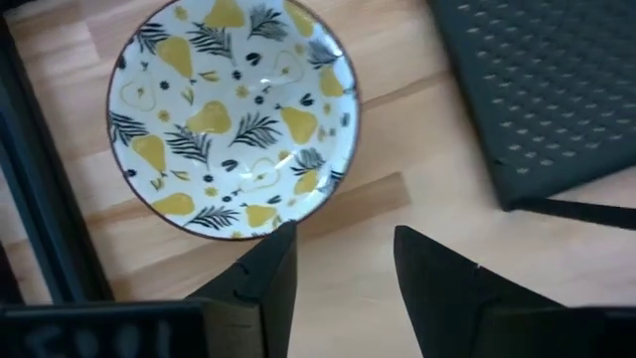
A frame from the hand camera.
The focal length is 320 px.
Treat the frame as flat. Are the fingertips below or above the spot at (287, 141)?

below

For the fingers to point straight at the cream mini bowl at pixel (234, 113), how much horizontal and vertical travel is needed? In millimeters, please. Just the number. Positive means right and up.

[-63, 28]

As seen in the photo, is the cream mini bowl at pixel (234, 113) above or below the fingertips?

above

